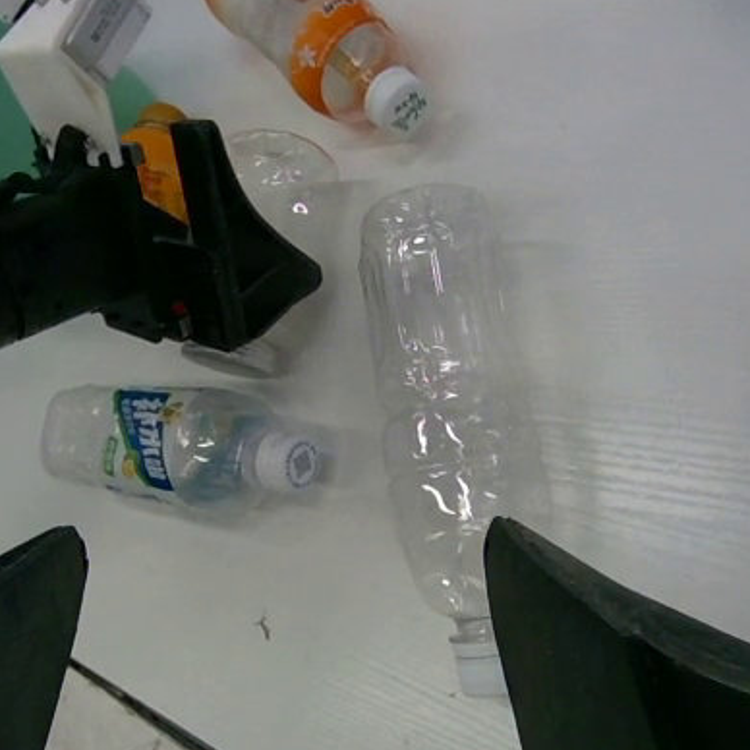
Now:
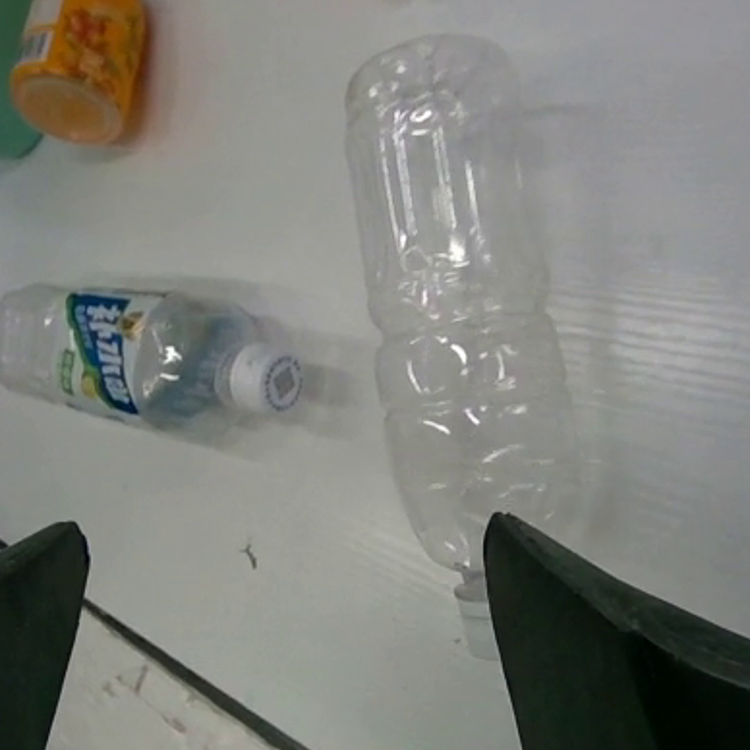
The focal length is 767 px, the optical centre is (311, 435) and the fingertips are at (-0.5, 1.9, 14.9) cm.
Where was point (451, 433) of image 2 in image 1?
[445, 493]
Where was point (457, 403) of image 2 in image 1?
[450, 466]
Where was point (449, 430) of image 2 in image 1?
[443, 493]
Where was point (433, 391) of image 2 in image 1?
[431, 455]
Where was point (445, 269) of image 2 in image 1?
[440, 358]
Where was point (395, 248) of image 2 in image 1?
[399, 342]
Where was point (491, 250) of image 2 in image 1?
[478, 346]
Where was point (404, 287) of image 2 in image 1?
[406, 372]
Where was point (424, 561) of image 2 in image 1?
[423, 617]
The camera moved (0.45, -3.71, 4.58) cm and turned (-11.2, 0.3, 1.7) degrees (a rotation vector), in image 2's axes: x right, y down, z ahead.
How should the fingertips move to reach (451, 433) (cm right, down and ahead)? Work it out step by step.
Same point in image 1: (445, 493)
Lens distortion: small
With the camera's turn undone = (445, 493) rotated by (11.2, -0.3, -1.7) degrees = (441, 339)
Shift in y = 339 - 433 = -94 px
Pixels from centre = 339 - 435 = -96 px
Depth = (focal length · move down - pixels from centre · move ahead) / shift = (767 · (-3.71) - (-96) · 4.58) / (-94) = (-2845.57 - (-439.68)) / (-94) = -2405.89 / (-94) = 25.6 cm
Right of the camera = (x - centre x) · depth / focal length = (451 - 311) · 25.6 / 767 = 4.7 cm
Down from the camera = (y - centre y) · depth / focal length = (433 - 435) · 25.6 / 767 = -0.1 cm
Offset = (right, down, depth) - fingertips = (4.7, -0.1, 25.6) - (-0.5, 1.9, 14.9) = (5.2, -2.0, 10.7) cm
Between the fingers? no
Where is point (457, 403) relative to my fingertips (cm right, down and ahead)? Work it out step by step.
Same point in image 1: (450, 466)
Lens distortion: small
With the camera's turn undone = (450, 466) rotated by (11.2, -0.3, -1.7) degrees = (446, 311)
Shift in y = 311 - 403 = -92 px
Pixels from centre = 311 - 435 = -124 px
Depth = (focal length · move down - pixels from centre · move ahead) / shift = (767 · (-3.71) - (-124) · 4.58) / (-92) = (-2845.57 - (-567.92)) / (-92) = -2277.65 / (-92) = 24.8 cm
Right of the camera = (x - centre x) · depth / focal length = (457 - 311) · 24.8 / 767 = 4.7 cm
Down from the camera = (y - centre y) · depth / focal length = (403 - 435) · 24.8 / 767 = -1.0 cm
Offset = (right, down, depth) - fingertips = (4.7, -1.0, 24.8) - (-0.5, 1.9, 14.9) = (5.2, -2.9, 9.9) cm
Between the fingers? no
